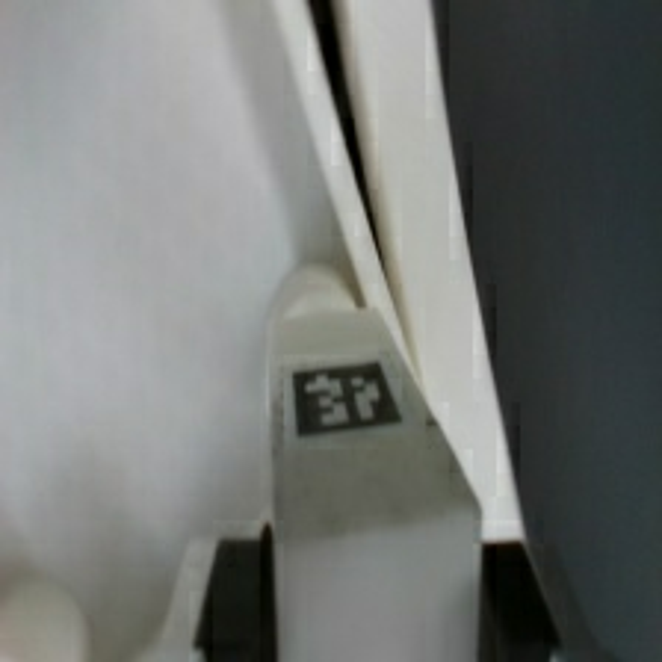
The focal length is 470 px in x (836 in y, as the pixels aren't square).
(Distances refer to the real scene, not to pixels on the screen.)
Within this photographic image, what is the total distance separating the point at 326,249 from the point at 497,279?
0.064 meters

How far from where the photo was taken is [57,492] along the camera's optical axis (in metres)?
0.159

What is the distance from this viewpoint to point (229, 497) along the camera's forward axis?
0.549 ft

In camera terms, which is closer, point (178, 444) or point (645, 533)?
point (178, 444)

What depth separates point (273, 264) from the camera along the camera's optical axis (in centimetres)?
15.8

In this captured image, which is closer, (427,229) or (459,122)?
(427,229)

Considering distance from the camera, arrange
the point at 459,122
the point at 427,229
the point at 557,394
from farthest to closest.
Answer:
the point at 557,394, the point at 459,122, the point at 427,229

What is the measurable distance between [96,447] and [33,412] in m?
0.020

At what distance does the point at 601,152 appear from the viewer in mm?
169

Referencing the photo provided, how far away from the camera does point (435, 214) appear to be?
0.440 feet

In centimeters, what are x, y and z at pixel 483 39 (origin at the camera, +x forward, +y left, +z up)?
(15.7, -5.0, 5.4)

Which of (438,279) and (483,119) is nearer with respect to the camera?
(438,279)

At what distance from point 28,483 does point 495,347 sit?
6.53 inches

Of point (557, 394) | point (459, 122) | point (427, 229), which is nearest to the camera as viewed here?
point (427, 229)

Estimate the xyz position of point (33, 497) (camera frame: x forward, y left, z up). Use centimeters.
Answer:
(15.8, 10.2, -3.3)

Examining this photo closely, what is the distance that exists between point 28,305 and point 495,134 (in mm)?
158

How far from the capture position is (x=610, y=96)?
0.167 m

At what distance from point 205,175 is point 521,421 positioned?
127 millimetres

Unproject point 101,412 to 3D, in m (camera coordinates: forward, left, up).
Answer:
(0.157, 0.078, -0.016)

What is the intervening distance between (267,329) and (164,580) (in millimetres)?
64

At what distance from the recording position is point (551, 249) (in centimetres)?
17.3

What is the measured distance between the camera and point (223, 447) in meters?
0.164

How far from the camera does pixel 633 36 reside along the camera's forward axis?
0.165 meters
